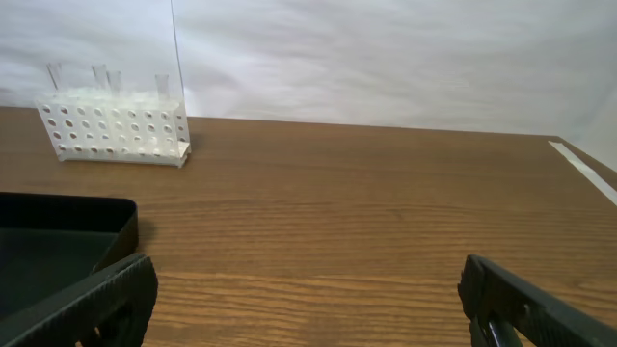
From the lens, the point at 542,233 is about 395 millimeters away.
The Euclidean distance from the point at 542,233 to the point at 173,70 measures 628 millimeters.
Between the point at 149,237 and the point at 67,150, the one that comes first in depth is the point at 149,237.
